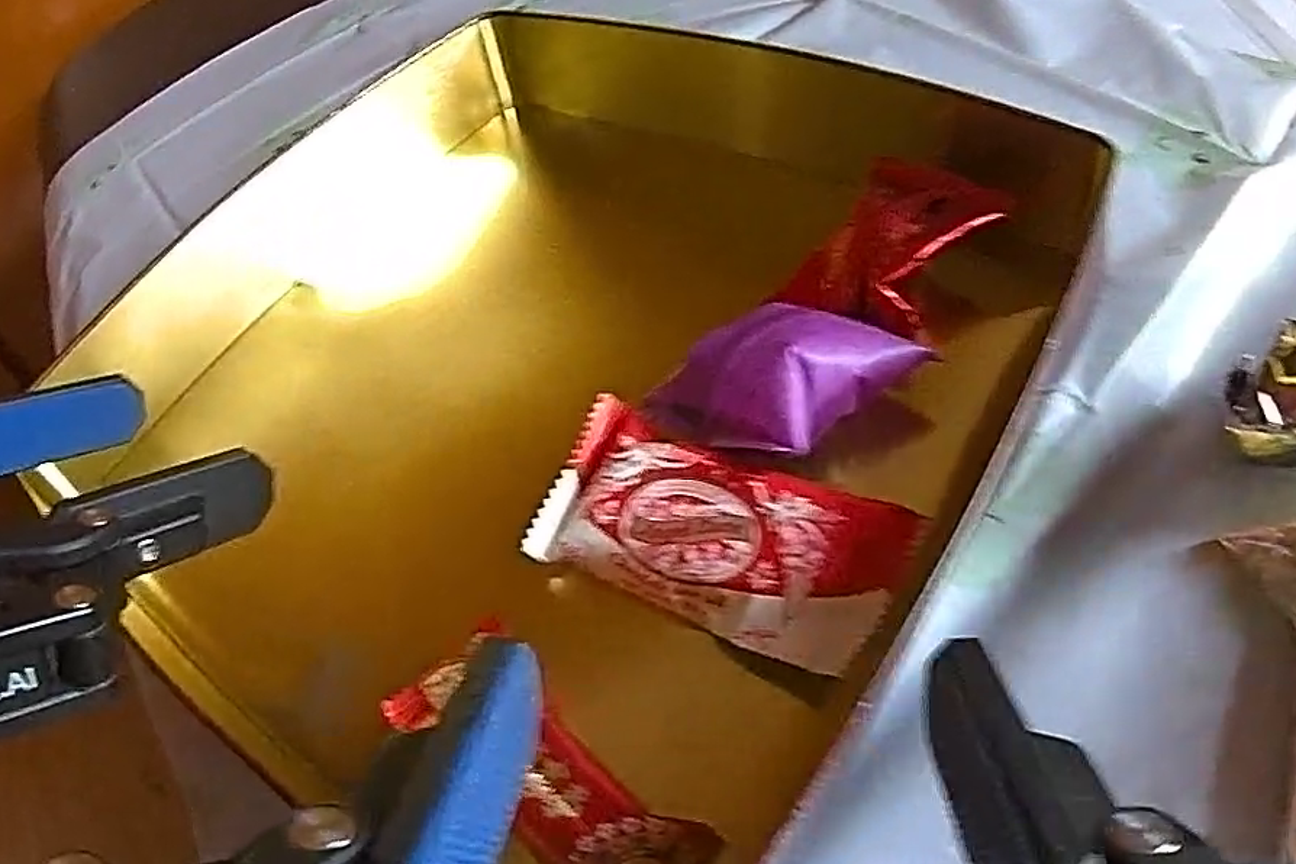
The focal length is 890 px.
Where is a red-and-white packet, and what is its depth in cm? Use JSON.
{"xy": [716, 531], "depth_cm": 20.9}
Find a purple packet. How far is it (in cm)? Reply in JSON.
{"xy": [784, 374], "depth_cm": 21.6}
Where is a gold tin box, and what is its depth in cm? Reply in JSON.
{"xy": [389, 334], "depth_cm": 29.9}
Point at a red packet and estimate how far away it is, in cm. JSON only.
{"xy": [586, 825], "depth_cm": 17.0}
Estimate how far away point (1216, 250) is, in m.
0.285
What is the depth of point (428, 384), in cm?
28.1
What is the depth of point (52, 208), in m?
0.431
